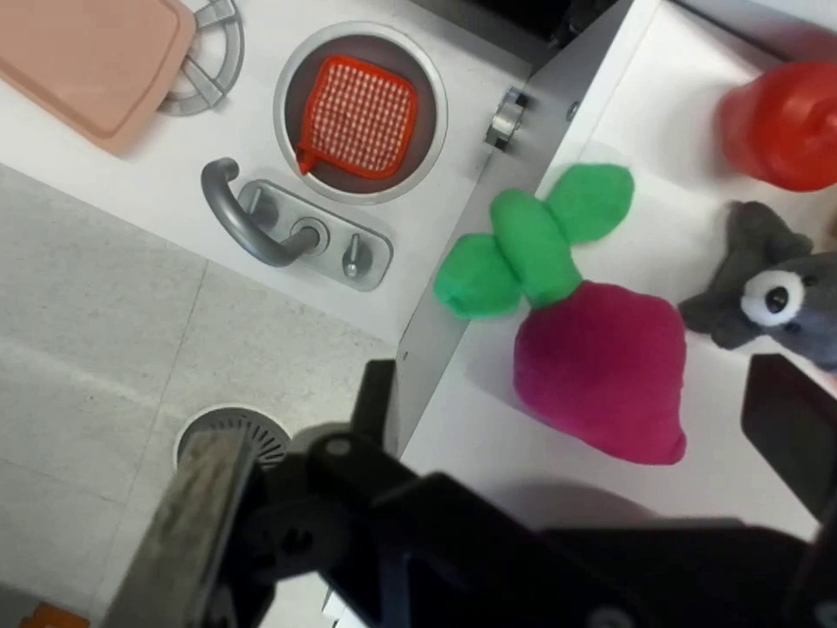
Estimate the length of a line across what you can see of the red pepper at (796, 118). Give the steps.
Real size ≈ 4.1 cm
Endpoints: (770, 69), (831, 185)
Size in pixels = √((831 - 770)² + (185 - 69)²) = 131 px
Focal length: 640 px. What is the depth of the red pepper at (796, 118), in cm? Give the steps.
Distance = focal length · real size / size in pixels = 640 · 4.1 / 131 = 20.0 cm
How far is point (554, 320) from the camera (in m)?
0.225
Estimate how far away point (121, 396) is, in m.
1.179
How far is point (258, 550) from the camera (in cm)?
11.1
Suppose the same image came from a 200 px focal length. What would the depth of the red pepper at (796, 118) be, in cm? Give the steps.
Distance = focal length · real size / size in pixels = 200 · 4.1 / 131 = 6.3 cm
